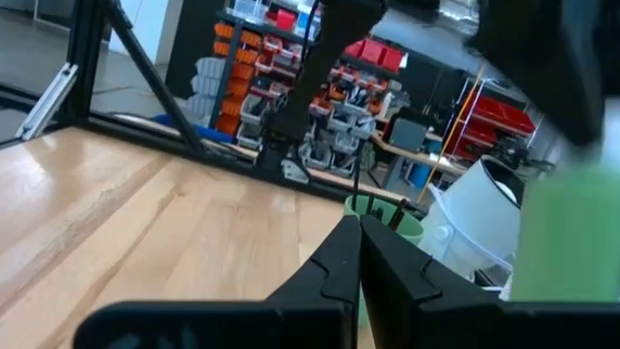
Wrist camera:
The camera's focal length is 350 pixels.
So which is further, the surface at column 224, row 317 or the surface at column 221, row 195?

The surface at column 221, row 195 is more distant.

camera to the surface at column 336, row 103 distance pls
Roughly is fine.

It's 2221 mm away.

Along the viewing direction, how far away is the surface at column 590, row 103? Roughly is fine.

That's 143 mm.

Between the surface at column 336, row 103 and the surface at column 221, row 195, what's the distance? Roughly is fine.

approx 1749 mm

